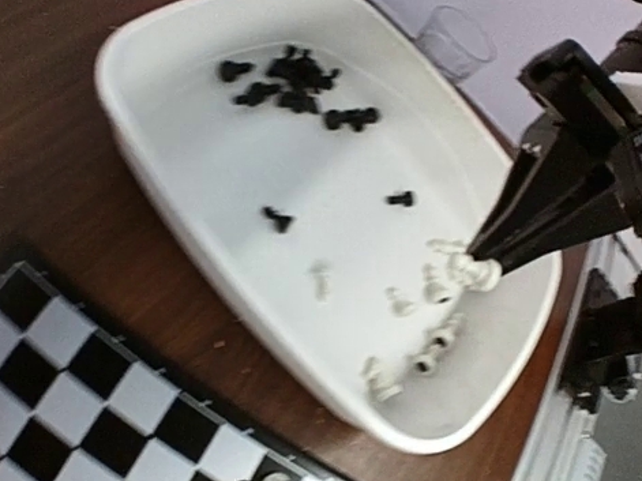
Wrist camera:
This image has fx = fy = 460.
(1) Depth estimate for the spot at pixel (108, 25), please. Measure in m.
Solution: approximately 0.357 metres
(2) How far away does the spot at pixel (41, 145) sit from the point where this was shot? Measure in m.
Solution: approximately 0.290 metres
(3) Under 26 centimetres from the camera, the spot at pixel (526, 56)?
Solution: no
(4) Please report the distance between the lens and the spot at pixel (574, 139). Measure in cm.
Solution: approximately 16.5 centimetres
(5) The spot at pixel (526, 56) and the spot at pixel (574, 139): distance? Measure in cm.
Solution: approximately 45.1 centimetres
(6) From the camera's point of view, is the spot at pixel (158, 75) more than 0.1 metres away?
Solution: yes
